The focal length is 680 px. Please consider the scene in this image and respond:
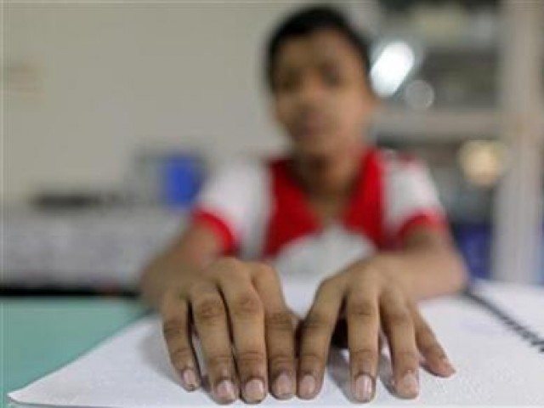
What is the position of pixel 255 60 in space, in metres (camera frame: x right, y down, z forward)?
(-0.06, -0.51, 2.41)

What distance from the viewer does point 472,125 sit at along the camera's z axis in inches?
96.7

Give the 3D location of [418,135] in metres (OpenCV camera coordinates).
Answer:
(0.54, -0.25, 2.52)

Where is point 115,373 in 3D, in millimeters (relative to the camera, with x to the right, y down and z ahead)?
(-91, 99, 396)

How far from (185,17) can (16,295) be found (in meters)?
1.62

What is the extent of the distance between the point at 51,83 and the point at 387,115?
1214mm

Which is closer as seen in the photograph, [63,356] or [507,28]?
[63,356]

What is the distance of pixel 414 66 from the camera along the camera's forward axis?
2.61 meters

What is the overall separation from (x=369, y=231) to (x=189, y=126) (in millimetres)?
1570

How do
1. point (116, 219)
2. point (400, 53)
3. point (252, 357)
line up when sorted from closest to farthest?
point (252, 357), point (116, 219), point (400, 53)

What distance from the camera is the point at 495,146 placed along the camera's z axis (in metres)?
2.50

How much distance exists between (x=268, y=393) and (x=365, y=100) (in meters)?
0.75

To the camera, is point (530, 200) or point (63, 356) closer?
point (63, 356)

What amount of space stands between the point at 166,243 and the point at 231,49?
2.60 feet

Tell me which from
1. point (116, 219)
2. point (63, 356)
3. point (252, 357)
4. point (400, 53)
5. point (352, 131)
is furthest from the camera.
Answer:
point (400, 53)

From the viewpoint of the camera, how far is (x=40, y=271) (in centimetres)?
207

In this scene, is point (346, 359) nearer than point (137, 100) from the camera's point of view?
Yes

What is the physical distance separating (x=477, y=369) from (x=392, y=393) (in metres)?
0.07

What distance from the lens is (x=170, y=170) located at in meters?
2.40

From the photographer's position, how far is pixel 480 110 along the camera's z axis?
8.11 ft

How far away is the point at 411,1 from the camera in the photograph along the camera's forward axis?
259cm

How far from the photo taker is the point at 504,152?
2.44 meters

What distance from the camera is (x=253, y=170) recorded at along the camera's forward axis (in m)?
1.02
